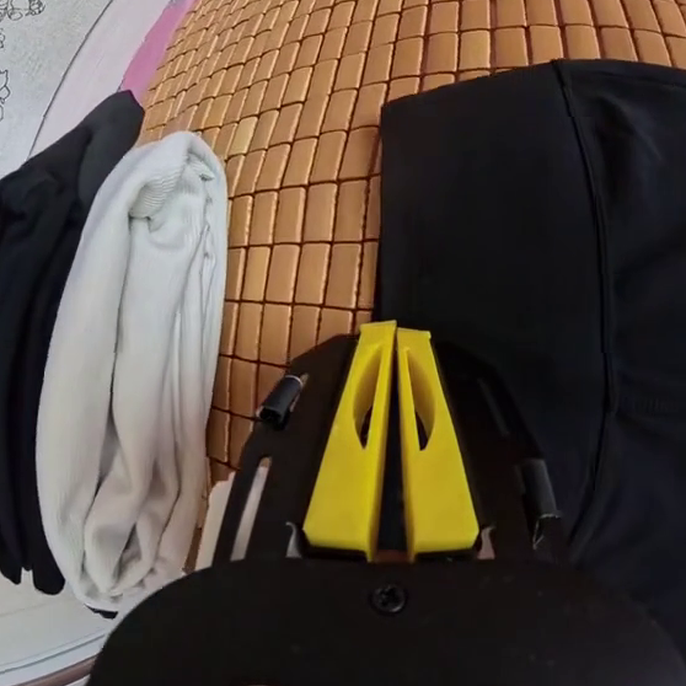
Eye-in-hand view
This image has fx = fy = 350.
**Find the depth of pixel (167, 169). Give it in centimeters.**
About 15.3 centimeters.

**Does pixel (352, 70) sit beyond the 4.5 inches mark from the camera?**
yes

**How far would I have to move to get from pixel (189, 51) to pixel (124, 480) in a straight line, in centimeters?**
I get 52.3 centimeters.

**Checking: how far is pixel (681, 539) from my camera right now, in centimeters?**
It's about 10.4 centimeters away.

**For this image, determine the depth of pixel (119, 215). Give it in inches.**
It's roughly 5.6 inches from the lens.

